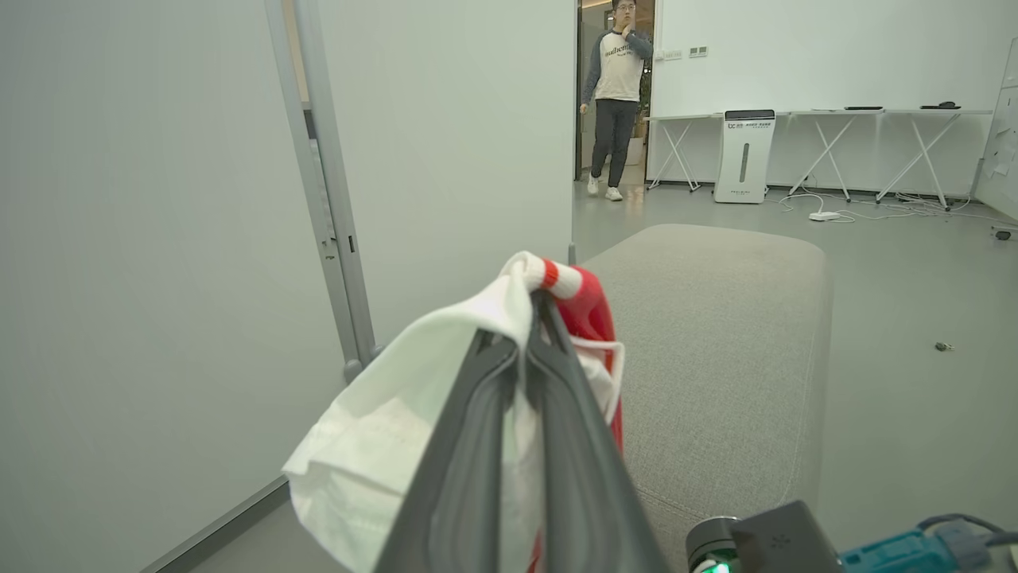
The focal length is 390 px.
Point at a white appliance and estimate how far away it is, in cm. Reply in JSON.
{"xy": [747, 126], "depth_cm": 289.5}
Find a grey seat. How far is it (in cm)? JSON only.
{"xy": [719, 291], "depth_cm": 75.2}
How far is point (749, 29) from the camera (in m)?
2.960
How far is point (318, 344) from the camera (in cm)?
76.4
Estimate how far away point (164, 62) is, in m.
0.504
